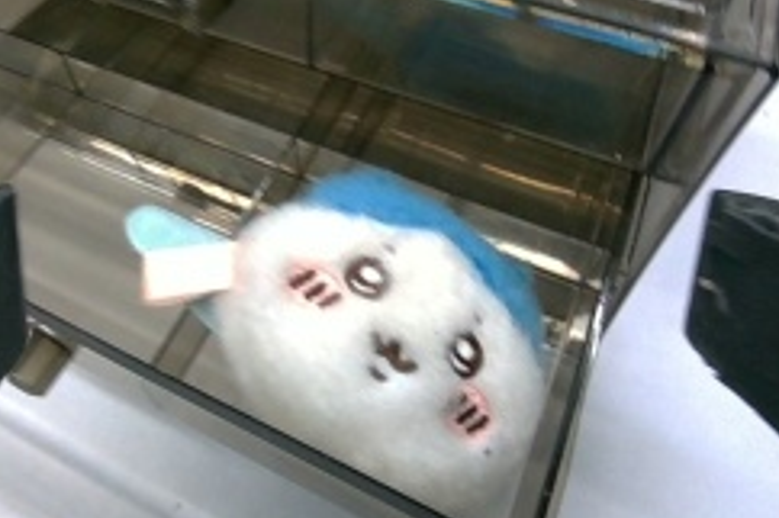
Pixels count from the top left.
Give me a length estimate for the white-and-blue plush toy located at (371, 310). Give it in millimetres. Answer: 83 millimetres
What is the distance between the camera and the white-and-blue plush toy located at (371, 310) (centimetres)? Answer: 11.7 centimetres
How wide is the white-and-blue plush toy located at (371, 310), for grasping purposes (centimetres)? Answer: 4.9 centimetres
